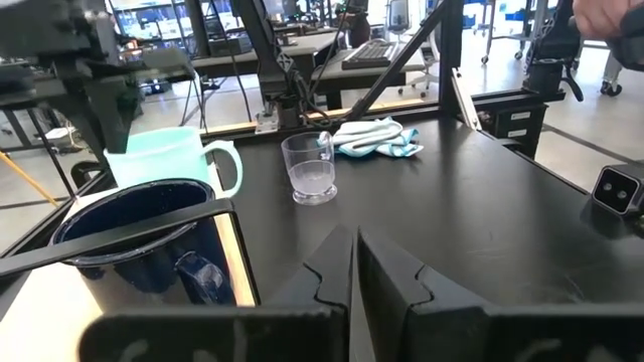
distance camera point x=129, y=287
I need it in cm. 19 centimeters
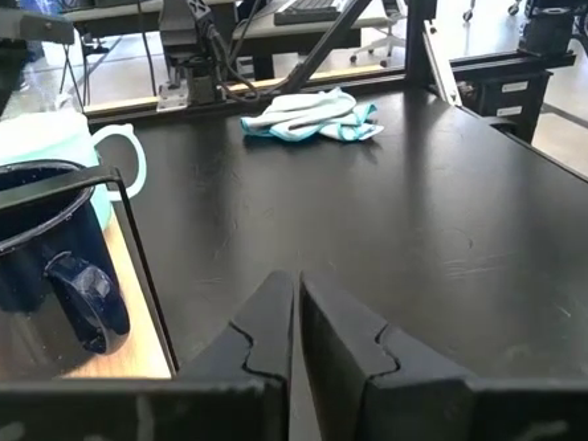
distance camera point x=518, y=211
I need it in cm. 40 centimeters
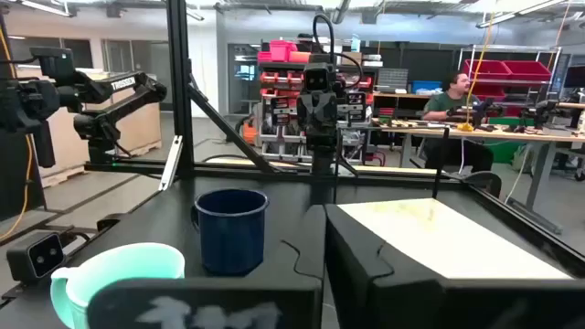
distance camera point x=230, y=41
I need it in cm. 464 centimeters
